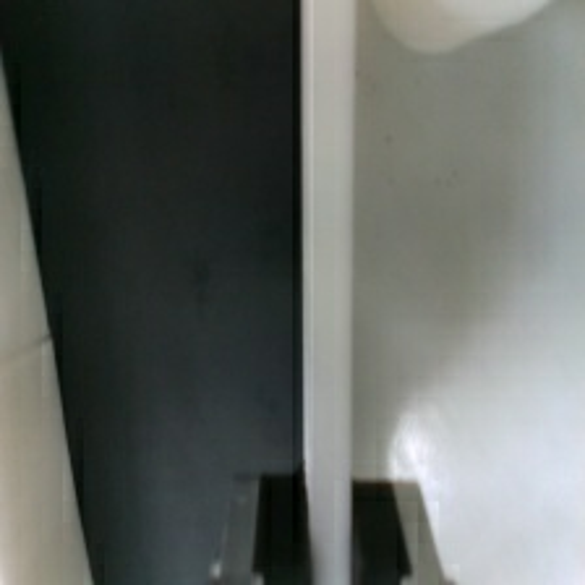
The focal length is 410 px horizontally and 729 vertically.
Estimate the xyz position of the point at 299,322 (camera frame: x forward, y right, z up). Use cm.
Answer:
(12.1, 0.1, -0.6)

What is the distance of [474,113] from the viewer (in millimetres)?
80

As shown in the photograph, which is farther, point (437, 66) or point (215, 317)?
point (215, 317)

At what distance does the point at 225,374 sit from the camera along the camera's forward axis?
4.95 inches

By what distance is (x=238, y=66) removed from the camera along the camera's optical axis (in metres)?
0.114

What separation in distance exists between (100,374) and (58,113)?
0.047 m

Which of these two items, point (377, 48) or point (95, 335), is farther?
point (95, 335)

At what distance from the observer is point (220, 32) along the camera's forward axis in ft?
0.374

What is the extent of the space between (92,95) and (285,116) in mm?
58

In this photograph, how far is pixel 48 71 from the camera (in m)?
0.123

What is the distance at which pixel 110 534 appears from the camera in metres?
0.138

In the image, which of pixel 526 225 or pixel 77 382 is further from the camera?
pixel 77 382

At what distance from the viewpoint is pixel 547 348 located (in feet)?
0.274

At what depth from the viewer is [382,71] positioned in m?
0.081

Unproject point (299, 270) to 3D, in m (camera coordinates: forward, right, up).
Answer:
(0.119, 0.001, 0.003)

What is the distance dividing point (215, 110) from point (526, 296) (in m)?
0.082

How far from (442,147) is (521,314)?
2.5 centimetres

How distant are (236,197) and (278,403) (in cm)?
3.7

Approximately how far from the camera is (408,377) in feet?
0.287

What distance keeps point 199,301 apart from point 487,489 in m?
0.082

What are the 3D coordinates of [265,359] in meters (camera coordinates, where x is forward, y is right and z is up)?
(0.123, -0.009, -0.012)
